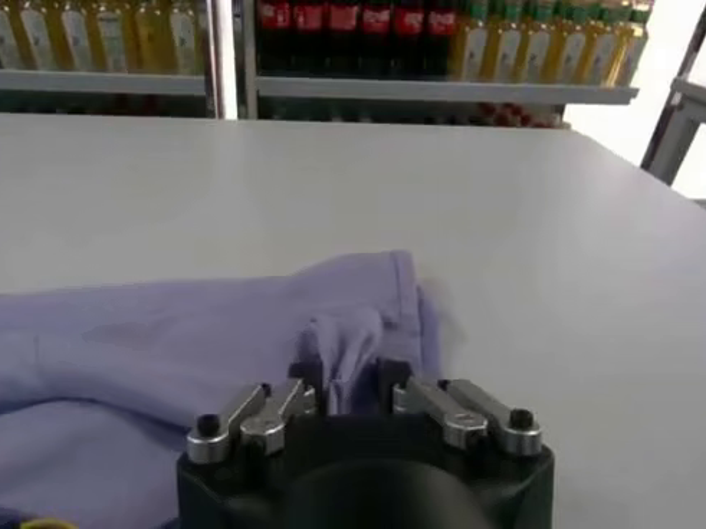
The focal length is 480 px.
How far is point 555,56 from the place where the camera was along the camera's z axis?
107.9cm

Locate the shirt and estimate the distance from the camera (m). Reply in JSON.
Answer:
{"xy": [88, 360], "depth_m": 0.208}

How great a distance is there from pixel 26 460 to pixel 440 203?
1.097ft

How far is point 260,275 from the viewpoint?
1.010 feet

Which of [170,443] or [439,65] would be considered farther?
[439,65]

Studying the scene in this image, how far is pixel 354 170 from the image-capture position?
457mm

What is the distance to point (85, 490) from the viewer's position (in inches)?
7.90

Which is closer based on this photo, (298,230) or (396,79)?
(298,230)

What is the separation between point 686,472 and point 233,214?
1.040 feet

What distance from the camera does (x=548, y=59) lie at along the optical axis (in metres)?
1.086

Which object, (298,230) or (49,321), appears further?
(298,230)

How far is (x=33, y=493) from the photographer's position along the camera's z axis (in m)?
0.169

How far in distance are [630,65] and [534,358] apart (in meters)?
1.115

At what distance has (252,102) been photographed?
102.3 cm

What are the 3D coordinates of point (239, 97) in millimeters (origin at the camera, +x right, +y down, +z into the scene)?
(-241, -354, 1002)

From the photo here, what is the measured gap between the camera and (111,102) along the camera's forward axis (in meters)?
1.203

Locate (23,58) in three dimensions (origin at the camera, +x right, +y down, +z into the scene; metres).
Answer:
(-0.689, -0.431, 0.970)

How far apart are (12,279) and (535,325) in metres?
0.321
